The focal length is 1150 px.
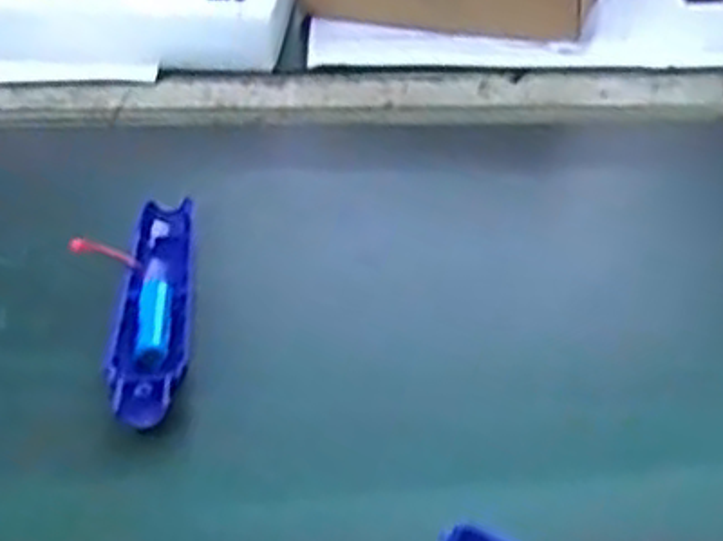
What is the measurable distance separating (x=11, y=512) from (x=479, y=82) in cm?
42.4

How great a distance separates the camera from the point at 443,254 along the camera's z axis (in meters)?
0.668

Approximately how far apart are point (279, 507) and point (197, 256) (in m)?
0.155

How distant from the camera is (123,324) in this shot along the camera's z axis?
23.09 inches

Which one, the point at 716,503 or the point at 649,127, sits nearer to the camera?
the point at 716,503

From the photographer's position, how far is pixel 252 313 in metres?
0.602

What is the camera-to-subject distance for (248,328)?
1.953ft

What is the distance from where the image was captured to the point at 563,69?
789 millimetres

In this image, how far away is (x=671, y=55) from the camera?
2.606ft

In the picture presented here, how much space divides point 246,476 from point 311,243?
0.152 m

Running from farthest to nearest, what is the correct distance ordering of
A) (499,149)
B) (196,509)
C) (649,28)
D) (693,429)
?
(649,28), (499,149), (693,429), (196,509)

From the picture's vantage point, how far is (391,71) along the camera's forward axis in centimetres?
79.6

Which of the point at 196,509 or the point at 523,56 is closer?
the point at 196,509

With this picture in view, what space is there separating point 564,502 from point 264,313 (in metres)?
0.175

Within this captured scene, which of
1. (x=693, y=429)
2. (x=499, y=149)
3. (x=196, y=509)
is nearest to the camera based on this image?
(x=196, y=509)

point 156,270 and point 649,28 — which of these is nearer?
point 156,270

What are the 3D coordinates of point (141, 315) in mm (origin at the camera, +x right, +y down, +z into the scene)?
(-113, 23, 593)

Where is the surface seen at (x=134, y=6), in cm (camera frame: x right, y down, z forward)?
(-16.4, -19.1, 82.0)

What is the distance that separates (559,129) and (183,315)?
11.68 inches

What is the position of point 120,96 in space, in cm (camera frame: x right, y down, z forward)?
(-16.3, -11.7, 76.7)

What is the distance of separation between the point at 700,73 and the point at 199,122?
1.107ft

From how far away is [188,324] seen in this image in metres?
0.591

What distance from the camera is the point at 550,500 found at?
56.2 centimetres
